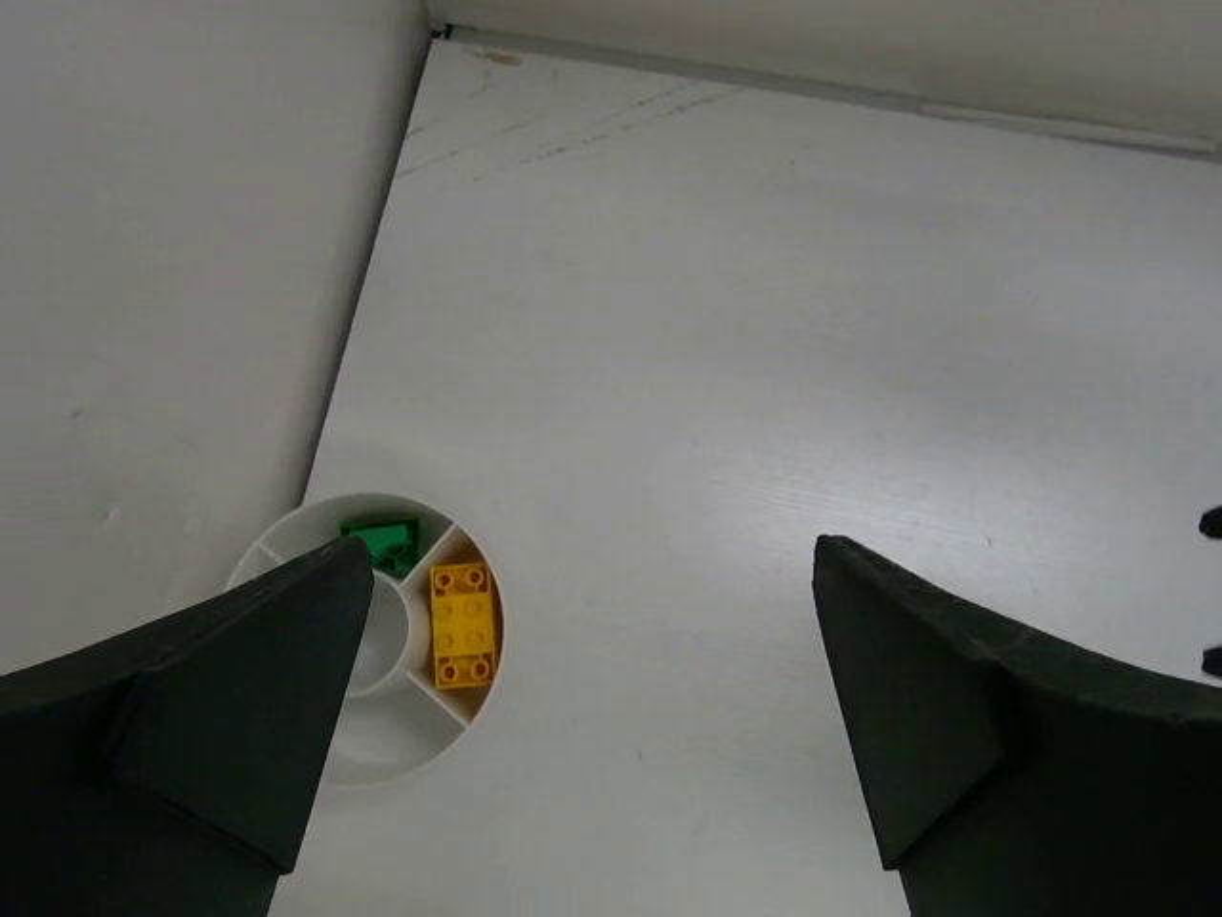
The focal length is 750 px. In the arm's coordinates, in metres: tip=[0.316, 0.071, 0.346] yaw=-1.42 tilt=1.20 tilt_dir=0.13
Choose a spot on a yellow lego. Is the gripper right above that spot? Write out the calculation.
Yellow lego: pixel (464, 625)
Spot straight below the gripper: (587, 657)
Offset right in the image ~ -0.064 m
Offset up in the image ~ 0.012 m
Image right, in the arm's axes = (cos(yaw), sin(yaw)) = (cos(-1.42), sin(-1.42)) = (0.150, -0.989)
Image up, in the arm's axes = (-sin(yaw), cos(yaw)) = (0.989, 0.150)
Move = offset right * image right + offset up * image up = -0.064 * (0.150, -0.989) + 0.012 * (0.989, 0.150) = (0.002, 0.065) m
Target = tip + move = (0.316, 0.071) + (0.002, 0.065) = (0.318, 0.136) m
Length of the move = sqrt(0.002**2 + 0.065**2) = 0.065 m
Lined up (within 0.02 m)? 0.065 >= 0.02, so no
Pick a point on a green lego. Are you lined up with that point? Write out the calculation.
Green lego: pixel (392, 539)
Spot straight below the gripper: (587, 657)
Offset right in the image ~ -0.109 m
Offset up in the image ~ 0.061 m
Image right, in the arm's axes = (cos(yaw), sin(yaw)) = (cos(-1.42), sin(-1.42)) = (0.150, -0.989)
Image up, in the arm's axes = (-sin(yaw), cos(yaw)) = (0.989, 0.150)
Move = offset right * image right + offset up * image up = -0.109 * (0.150, -0.989) + 0.061 * (0.989, 0.150) = (0.044, 0.117) m
Target = tip + move = (0.316, 0.071) + (0.044, 0.117) = (0.360, 0.188) m
Length of the move = sqrt(0.044**2 + 0.117**2) = 0.125 m
Lined up (within 0.02 m)? 0.125 >= 0.02, so no
